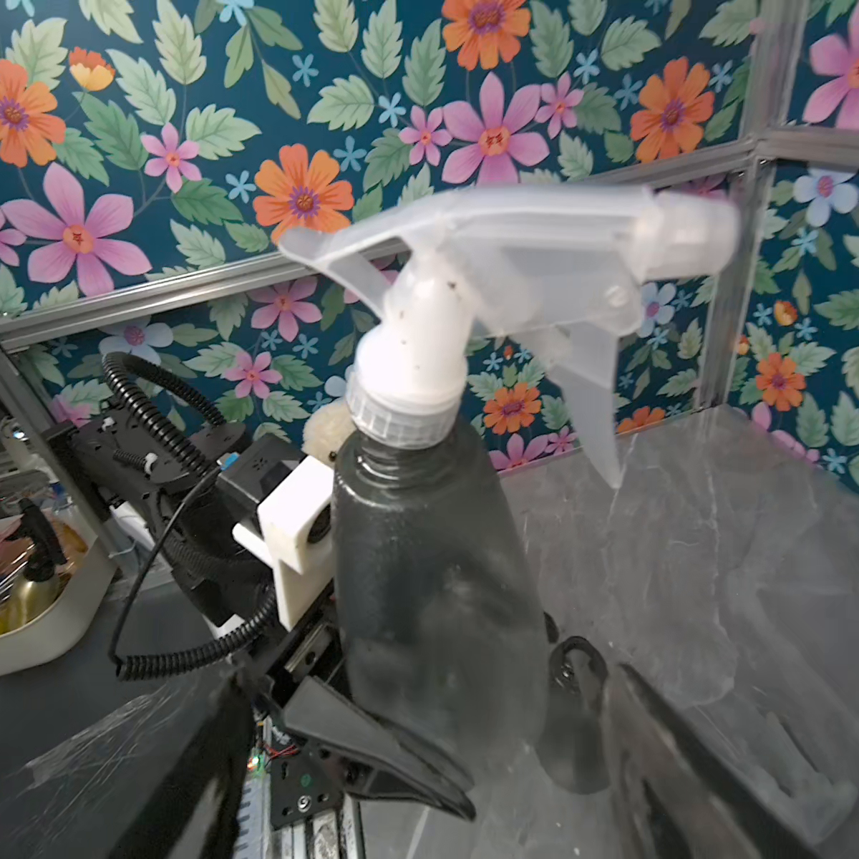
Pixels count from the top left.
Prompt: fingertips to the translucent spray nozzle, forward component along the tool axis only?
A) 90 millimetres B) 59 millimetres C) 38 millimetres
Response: C)

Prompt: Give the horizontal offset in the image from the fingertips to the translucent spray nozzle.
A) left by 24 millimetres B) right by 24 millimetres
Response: B)

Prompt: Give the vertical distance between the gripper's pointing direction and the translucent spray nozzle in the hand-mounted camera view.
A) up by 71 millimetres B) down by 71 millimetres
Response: A)

